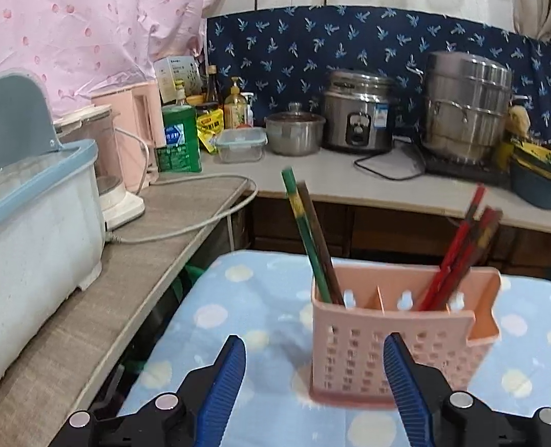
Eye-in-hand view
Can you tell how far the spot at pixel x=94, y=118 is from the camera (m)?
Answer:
Somewhere near 0.480 metres.
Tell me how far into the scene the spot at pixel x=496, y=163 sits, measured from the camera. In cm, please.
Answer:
79.9 centimetres, roughly.
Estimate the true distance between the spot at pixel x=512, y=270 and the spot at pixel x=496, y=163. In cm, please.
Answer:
My estimate is 34.3 centimetres.
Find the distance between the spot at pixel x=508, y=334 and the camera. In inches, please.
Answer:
13.4 inches or so.
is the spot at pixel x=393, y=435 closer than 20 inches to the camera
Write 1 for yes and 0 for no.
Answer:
1
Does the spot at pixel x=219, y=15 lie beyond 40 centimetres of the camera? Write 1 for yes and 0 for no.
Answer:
1
